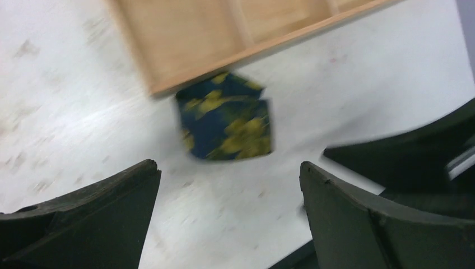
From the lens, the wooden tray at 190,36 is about 0.27 metres away.
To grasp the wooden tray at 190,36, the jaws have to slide left.
